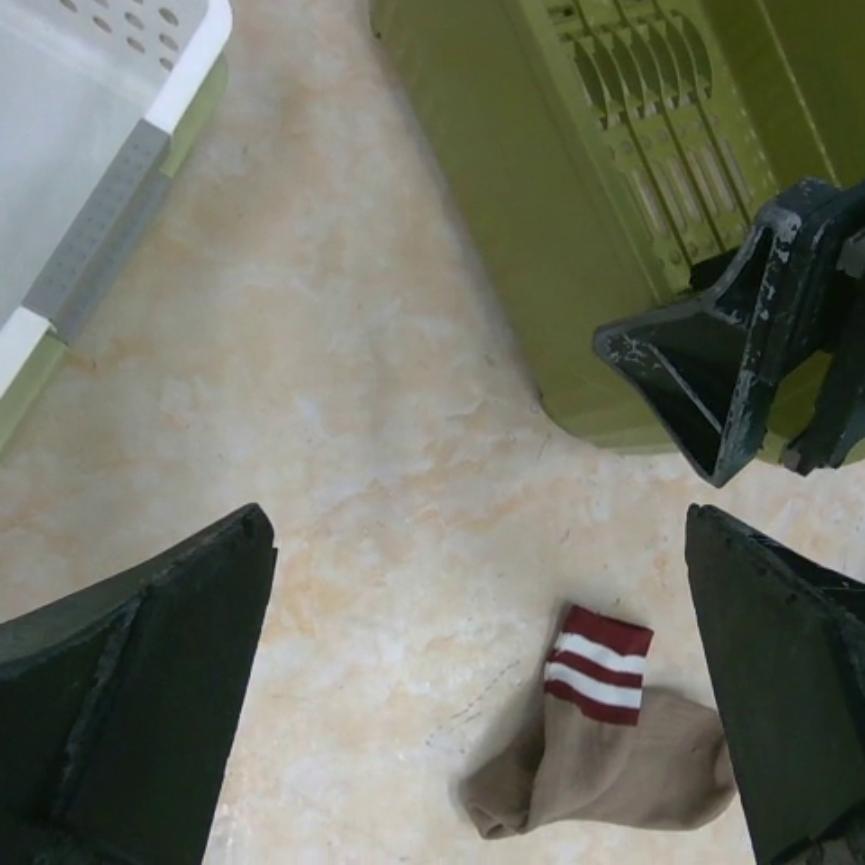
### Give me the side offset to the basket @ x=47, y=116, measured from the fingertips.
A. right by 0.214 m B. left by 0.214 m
B. left by 0.214 m

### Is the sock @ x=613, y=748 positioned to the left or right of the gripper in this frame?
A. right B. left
A. right

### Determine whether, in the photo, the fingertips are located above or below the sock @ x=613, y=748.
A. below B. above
B. above

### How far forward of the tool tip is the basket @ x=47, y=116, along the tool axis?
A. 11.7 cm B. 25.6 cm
B. 25.6 cm

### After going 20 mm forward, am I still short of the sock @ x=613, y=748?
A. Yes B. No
A. Yes

